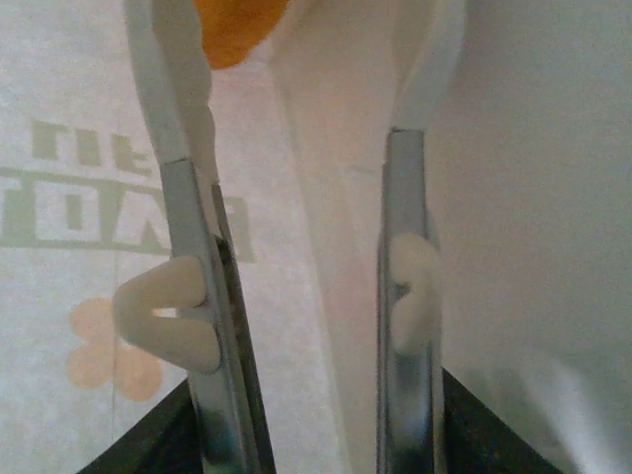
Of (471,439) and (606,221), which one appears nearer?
(471,439)

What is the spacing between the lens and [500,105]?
0.368 feet

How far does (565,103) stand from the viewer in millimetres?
98

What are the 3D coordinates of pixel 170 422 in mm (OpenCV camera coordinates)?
(-22, 28, 68)

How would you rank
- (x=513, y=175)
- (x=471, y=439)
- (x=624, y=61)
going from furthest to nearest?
(x=513, y=175)
(x=624, y=61)
(x=471, y=439)

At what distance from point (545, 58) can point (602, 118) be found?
0.019 m

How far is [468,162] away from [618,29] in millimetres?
45

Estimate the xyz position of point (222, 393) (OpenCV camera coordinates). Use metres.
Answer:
(-0.015, 0.025, 0.072)

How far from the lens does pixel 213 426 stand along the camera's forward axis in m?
0.071

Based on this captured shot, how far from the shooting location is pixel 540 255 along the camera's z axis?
0.360ft

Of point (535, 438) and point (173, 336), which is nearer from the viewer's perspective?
point (173, 336)

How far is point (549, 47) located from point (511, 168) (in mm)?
28

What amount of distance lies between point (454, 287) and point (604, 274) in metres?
0.045

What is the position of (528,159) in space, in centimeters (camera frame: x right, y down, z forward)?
(5.1, -1.9, 10.8)

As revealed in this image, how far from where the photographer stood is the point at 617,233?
3.68 inches

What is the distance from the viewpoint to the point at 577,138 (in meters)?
0.097

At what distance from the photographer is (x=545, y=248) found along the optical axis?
0.355ft

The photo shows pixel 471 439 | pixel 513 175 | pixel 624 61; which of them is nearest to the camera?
pixel 471 439

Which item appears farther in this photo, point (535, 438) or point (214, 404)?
point (535, 438)

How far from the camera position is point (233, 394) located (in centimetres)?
7.2

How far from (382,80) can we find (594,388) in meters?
0.106

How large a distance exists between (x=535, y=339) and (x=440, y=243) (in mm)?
38

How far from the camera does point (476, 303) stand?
130 millimetres
